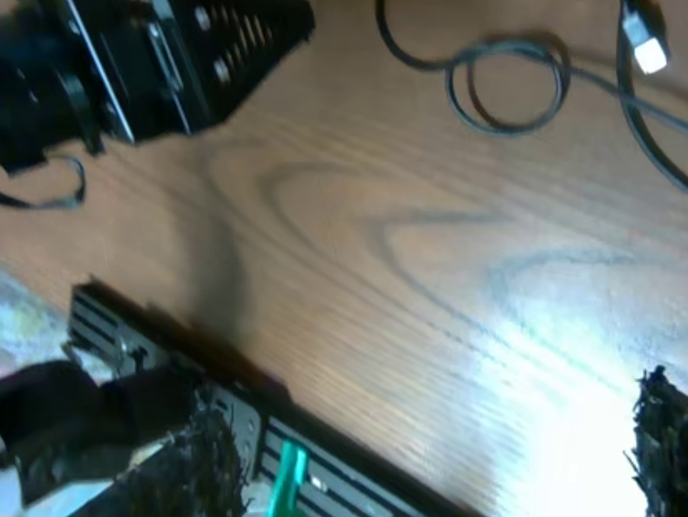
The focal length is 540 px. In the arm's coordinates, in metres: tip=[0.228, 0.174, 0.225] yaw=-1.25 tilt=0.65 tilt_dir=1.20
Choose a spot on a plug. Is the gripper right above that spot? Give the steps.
Plug: pixel (650, 55)
Spot straight below the gripper: (635, 298)
Gap right in the image ~ 0.008 m
Gap up in the image ~ 0.129 m
Image right, in the arm's axes = (cos(yaw), sin(yaw)) = (cos(-1.25), sin(-1.25)) = (0.315, -0.949)
Image up, in the arm's axes = (-sin(yaw), cos(yaw)) = (0.949, 0.315)
Move = gap right * image right + gap up * image up = 0.008 * (0.315, -0.949) + 0.129 * (0.949, 0.315) = (0.125, 0.033) m
New position = tip + move = (0.228, 0.174) + (0.125, 0.033) = (0.353, 0.207) m
Distance to move = sqrt(0.125**2 + 0.033**2) = 0.129 m
Lined up (within 0.02 m)? 0.129 >= 0.02, so no
